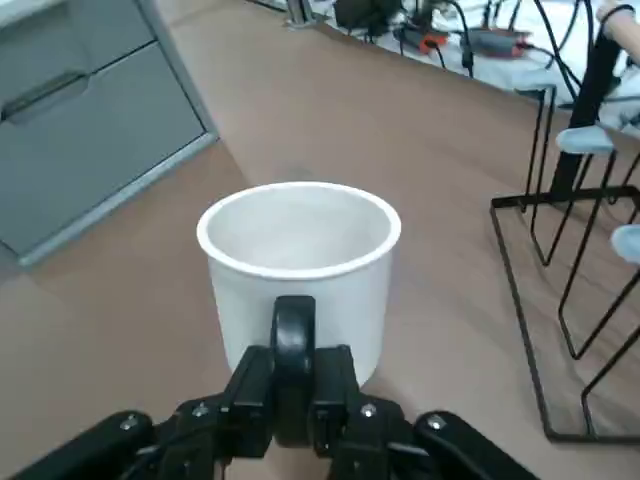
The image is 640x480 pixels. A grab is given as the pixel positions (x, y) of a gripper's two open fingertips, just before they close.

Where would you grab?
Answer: [[531, 165], [631, 181]]

